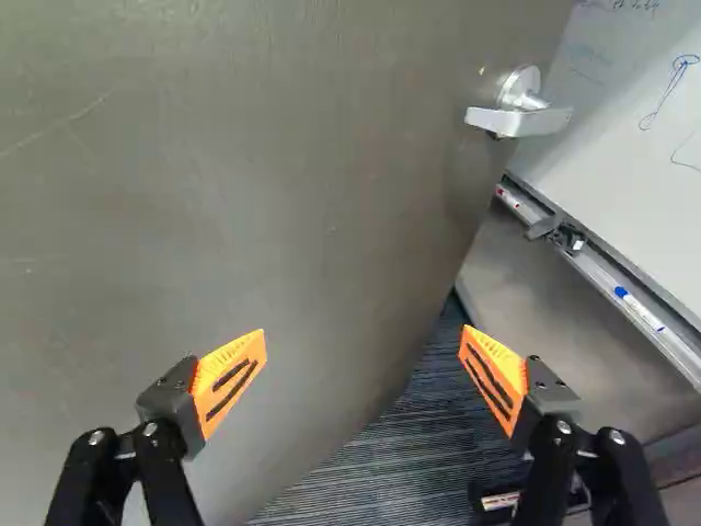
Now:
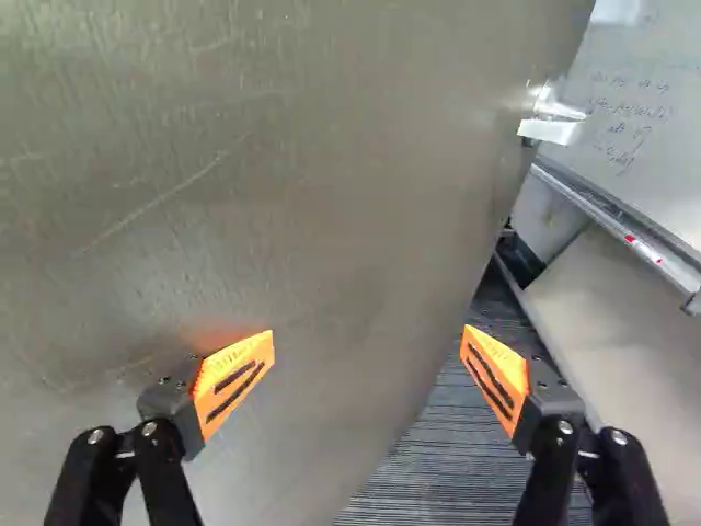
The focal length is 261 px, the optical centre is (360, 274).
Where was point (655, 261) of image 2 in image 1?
[515, 207]
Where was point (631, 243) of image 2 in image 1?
[501, 196]
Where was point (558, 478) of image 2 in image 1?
on the gripper
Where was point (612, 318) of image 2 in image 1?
[500, 261]
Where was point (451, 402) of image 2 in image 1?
hidden
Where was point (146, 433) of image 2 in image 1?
on the gripper
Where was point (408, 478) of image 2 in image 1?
hidden
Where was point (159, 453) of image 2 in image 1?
on the gripper
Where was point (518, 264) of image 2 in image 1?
hidden
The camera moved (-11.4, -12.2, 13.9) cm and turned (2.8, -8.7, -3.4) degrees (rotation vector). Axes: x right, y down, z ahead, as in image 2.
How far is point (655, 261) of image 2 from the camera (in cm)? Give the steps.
Same point in image 1: (515, 207)
Lens distortion: too large to triangulate
Depth ≈ 66.9 cm
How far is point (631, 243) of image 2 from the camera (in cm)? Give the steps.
Same point in image 1: (501, 196)
Lens distortion: too large to triangulate
Depth ≈ 73.1 cm
